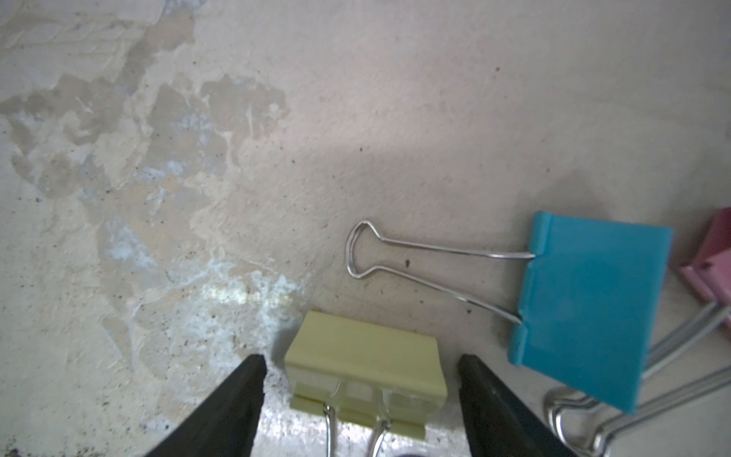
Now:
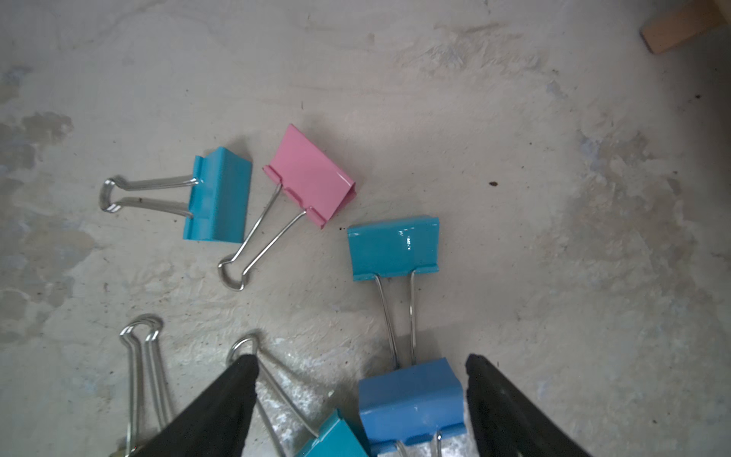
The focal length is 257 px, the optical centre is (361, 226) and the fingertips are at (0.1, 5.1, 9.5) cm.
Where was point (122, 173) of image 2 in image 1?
[378, 211]
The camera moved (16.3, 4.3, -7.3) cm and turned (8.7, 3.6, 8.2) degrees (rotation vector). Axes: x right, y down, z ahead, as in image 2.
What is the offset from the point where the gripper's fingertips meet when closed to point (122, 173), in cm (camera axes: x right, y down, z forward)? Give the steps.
In image 1: (378, 211)
Lens distortion: small
Corrected for the turn = (378, 211) rotated by (-8.7, -3.6, -8.2) degrees = (362, 249)
Disparity in x = 362 − 122 = 240 px
Pixels from centre = 362 − 361 = 1 px
Depth = (focal length × move right − pixels from centre × move ahead) ÷ disparity = (257 × 16.3 − 1 × (-7.3)) ÷ 240 = (4189.1 − (-7.3)) ÷ 240 = 4196.4 ÷ 240 = 17.5 cm
Right of the camera ≈ -16.3 cm
Down from the camera ≈ -3.4 cm
Offset = (right, down, depth) − fingertips = (-16.3, -3.4, 17.5) − (0.1, 5.1, 9.5) = (-16.4, -8.5, 8.0) cm
Between the fingers? no
